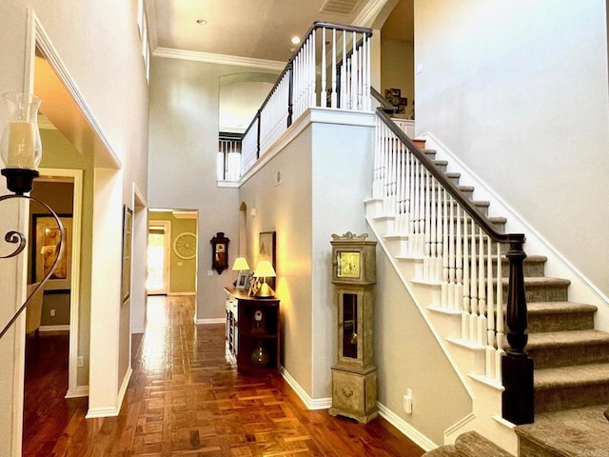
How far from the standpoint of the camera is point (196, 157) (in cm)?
864

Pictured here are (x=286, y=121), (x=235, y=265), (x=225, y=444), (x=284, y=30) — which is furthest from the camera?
(x=284, y=30)

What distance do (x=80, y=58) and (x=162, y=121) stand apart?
6.27m

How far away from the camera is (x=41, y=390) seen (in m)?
4.42

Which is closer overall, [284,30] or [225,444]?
[225,444]

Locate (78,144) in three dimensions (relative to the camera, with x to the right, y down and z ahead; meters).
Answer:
(-1.71, -0.64, 3.15)

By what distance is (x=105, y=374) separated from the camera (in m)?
3.83

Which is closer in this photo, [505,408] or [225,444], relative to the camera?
[505,408]

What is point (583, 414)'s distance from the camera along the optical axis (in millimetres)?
2469

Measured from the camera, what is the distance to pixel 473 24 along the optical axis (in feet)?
14.9

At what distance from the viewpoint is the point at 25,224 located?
1.58 m

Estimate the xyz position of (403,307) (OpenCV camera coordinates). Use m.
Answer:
(0.83, 0.66, 3.46)

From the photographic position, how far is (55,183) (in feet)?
24.5

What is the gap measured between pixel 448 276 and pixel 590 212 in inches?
49.9

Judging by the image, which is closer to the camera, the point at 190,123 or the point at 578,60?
the point at 578,60

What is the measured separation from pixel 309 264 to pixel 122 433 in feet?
7.07

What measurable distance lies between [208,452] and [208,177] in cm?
640

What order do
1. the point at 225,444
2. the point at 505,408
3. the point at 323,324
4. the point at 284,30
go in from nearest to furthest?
the point at 505,408 → the point at 225,444 → the point at 323,324 → the point at 284,30

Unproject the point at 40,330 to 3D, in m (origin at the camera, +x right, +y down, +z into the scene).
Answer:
(-4.81, 1.87, 7.60)

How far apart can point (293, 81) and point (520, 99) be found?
8.50ft

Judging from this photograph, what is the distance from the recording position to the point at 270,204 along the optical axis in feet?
19.3

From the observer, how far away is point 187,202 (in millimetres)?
8578

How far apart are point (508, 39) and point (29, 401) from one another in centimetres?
587
